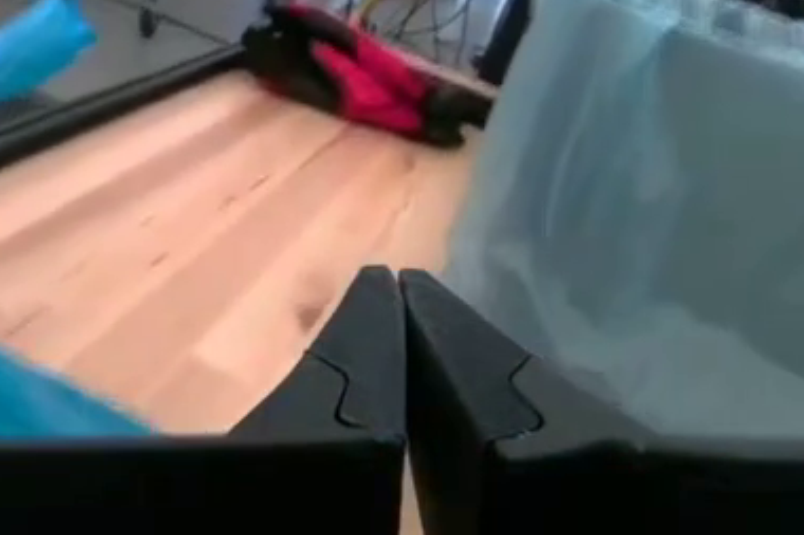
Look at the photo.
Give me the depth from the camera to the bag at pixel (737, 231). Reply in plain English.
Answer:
Somewhere near 0.231 m.
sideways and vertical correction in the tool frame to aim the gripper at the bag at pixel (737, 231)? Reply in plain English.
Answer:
To line the gripper up with the bag at pixel (737, 231) in its own frame, it should move 0.122 m right and 0.039 m down.
